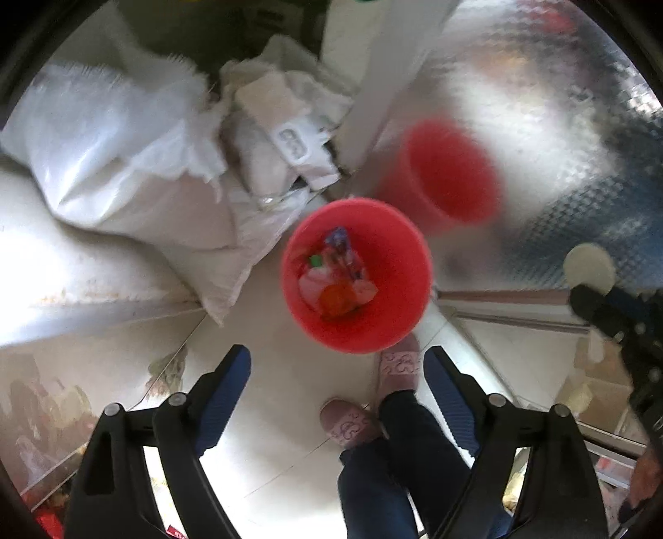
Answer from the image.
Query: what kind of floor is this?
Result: light-coloured tiles
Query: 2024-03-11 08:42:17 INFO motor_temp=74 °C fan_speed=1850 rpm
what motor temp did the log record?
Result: 74 °C
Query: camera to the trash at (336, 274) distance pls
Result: 53.1 centimetres
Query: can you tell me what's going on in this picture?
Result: a wide view looking down at a red bucket with some colourful bits inside, with white bags beside it, someone's feet in pink slippers below and black gripper arms at the edges.
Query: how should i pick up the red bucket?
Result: grip it by the rim and keep it upright so nothing inside spills out.
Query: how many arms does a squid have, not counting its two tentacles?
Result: eight
